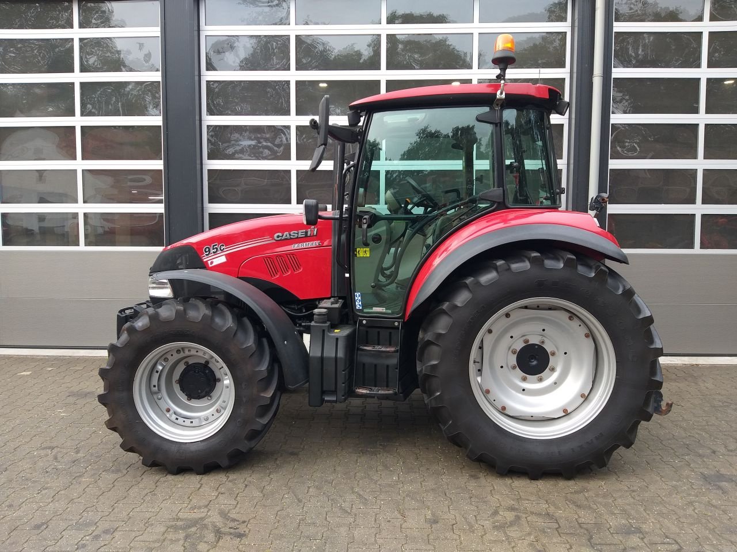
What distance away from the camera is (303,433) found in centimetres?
396

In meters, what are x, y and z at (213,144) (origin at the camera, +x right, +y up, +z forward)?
(-1.87, 1.59, 6.55)

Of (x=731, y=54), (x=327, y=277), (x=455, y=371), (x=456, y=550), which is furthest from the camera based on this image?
(x=731, y=54)

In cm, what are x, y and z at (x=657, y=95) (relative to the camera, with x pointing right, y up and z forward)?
(329, 206, 616)

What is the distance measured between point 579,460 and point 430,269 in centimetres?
142

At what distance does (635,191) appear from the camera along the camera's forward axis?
20.4ft

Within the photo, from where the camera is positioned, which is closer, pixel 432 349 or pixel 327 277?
pixel 432 349

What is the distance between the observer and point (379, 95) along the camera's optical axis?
3408mm

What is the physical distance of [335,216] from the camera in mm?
3576

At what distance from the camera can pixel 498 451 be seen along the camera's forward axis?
320cm

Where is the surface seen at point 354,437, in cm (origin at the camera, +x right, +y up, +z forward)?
(-10, -117, 391)

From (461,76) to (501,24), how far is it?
738mm

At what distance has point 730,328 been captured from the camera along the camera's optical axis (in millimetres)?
6152

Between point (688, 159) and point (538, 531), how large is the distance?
5.18 meters

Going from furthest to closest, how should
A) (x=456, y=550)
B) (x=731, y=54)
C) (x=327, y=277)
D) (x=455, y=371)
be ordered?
(x=731, y=54) → (x=327, y=277) → (x=455, y=371) → (x=456, y=550)

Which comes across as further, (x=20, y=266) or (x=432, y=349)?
(x=20, y=266)

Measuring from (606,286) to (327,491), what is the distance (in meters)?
2.00

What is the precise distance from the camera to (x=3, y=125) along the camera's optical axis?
657 cm

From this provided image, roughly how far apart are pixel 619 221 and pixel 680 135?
1.18 metres

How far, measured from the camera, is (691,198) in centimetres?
621

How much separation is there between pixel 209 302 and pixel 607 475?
8.79 ft

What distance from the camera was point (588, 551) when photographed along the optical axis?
2535 millimetres
